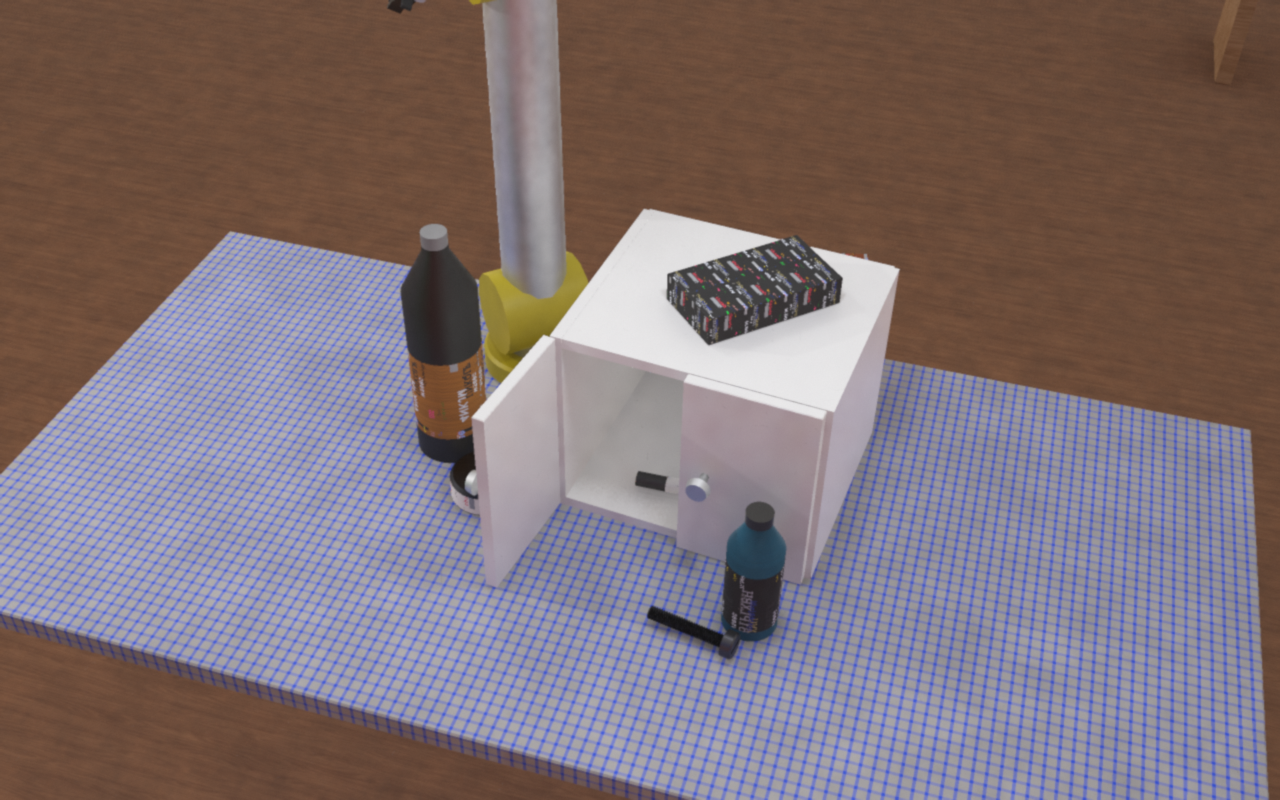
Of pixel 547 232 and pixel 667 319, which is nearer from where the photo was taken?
pixel 667 319

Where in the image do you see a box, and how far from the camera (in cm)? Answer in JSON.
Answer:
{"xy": [753, 289], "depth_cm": 149.5}

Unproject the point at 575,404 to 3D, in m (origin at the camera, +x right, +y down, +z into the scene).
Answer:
(-0.074, 0.005, 1.584)

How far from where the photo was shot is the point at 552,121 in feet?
5.240

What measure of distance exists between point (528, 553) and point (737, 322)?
1.198 feet

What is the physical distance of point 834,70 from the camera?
4336mm

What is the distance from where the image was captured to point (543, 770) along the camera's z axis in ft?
4.566

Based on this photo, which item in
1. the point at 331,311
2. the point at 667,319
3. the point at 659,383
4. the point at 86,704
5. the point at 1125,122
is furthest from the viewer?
the point at 1125,122

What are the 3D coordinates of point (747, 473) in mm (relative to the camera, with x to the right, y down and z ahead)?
(115, 79, 1479)

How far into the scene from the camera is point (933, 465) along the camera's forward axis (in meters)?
1.709

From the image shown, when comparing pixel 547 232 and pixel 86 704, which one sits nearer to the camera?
pixel 547 232

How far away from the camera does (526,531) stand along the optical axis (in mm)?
1575

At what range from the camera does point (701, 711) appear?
56.11 inches

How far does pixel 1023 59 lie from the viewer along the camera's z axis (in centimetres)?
441.0

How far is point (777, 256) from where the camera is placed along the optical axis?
60.72 inches

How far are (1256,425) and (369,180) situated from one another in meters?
2.337

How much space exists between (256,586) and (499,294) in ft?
1.509

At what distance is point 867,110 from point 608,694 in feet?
9.961
